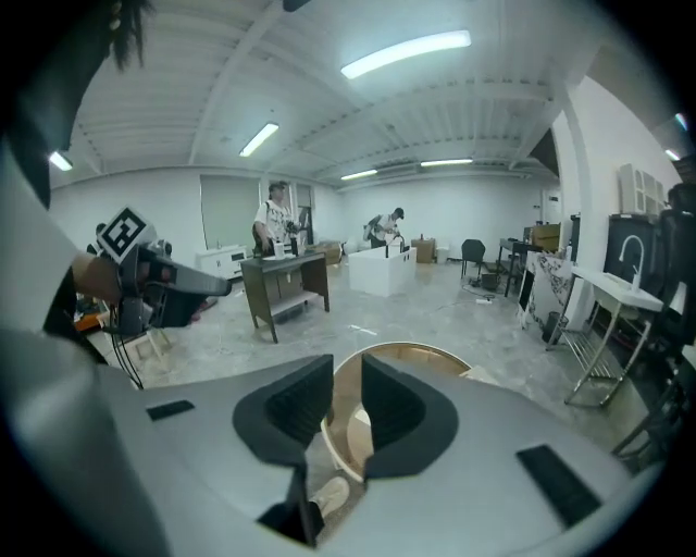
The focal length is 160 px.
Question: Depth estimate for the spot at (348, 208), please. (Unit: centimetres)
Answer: about 558.9 cm

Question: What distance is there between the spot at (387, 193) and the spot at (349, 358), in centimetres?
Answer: about 513.7 cm

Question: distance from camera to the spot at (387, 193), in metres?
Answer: about 4.685 m

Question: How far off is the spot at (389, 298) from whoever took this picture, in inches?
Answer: about 86.9 in

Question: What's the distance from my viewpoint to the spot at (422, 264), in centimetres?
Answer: about 399.1 cm

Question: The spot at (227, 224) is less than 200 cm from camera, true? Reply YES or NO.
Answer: NO

